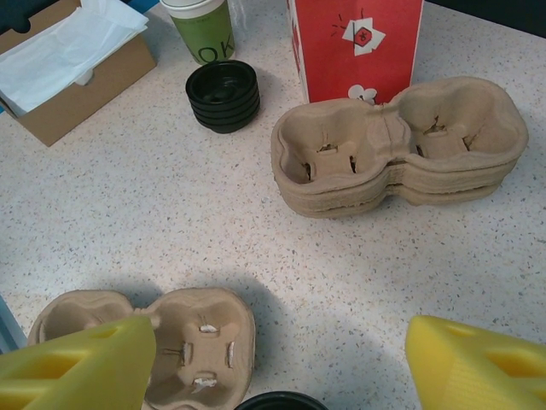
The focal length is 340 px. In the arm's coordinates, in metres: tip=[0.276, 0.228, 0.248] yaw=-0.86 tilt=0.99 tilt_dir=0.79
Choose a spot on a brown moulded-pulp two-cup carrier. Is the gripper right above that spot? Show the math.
Brown moulded-pulp two-cup carrier: at (183, 342)
Going straight down, the gripper lands at: (311, 378)
Error right in the picture: about -0.122 m
Error up in the picture: about 0.032 m
Picture right, in the arm's axes = (cos(yaw), sin(yaw)) = (cos(-0.86), sin(-0.86)) = (0.652, -0.758)
Picture up, in the arm's axes = (-sin(yaw), cos(yaw)) = (0.758, 0.652)
Move = error right * picture right + error up * picture up = -0.122 * (0.652, -0.758) + 0.032 * (0.758, 0.652) = (-0.055, 0.113) m
Goal = tip + move = (0.276, 0.228) + (-0.055, 0.113) = (0.221, 0.341) m
Distance to move = sqrt((-0.055)^2 + 0.113^2) = 0.126 m
Lined up (within 0.02 m)? 0.126 >= 0.02, so no
